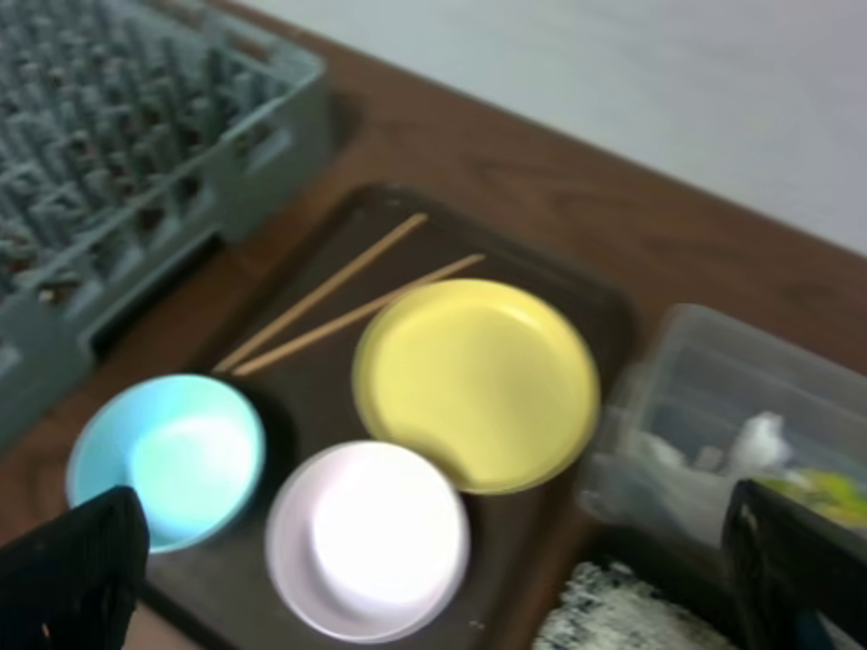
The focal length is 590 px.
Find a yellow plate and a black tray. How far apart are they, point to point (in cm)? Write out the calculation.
Yellow plate: at (474, 372), depth ≈ 48.2 cm
Black tray: at (208, 585), depth ≈ 38.3 cm
Offset across the image ≈ 22.6 cm
Depth offset = 48.2 − 38.3 = 9.9 cm
Straight-line distance = √(offset across the image² + depth offset²) = √(22.6² + 9.9²) = 24.7 cm
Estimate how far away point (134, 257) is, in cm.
45.4
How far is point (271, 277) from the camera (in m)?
0.53
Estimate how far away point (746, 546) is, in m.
0.09
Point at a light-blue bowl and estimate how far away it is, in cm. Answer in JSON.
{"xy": [168, 443], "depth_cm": 43.0}
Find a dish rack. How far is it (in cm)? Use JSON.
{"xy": [85, 134], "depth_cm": 58.6}
